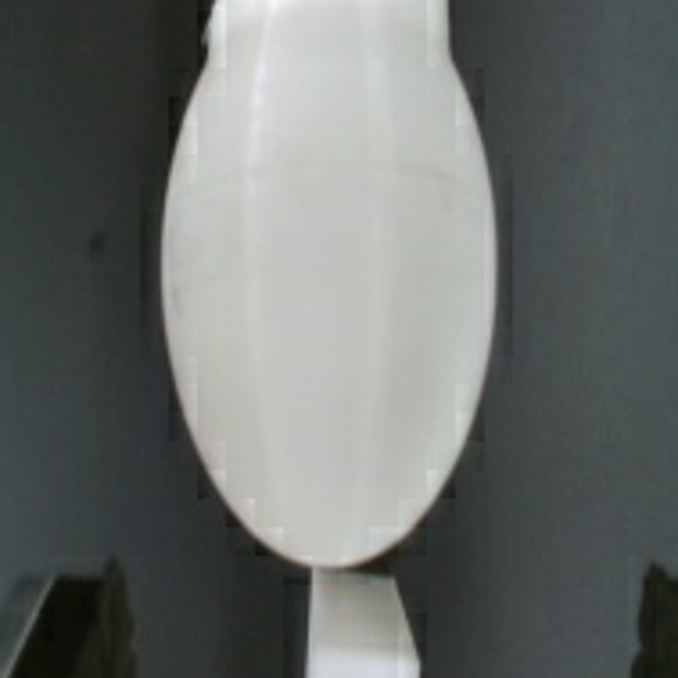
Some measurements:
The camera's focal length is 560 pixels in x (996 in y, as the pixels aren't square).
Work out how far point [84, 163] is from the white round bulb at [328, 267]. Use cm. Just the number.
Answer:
7.7
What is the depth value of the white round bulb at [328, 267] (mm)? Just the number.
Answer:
81
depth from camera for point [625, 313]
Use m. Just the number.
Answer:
0.140
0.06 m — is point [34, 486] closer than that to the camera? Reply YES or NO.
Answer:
NO.
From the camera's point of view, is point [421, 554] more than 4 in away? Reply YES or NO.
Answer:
YES.
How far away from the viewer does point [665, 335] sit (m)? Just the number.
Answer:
0.141
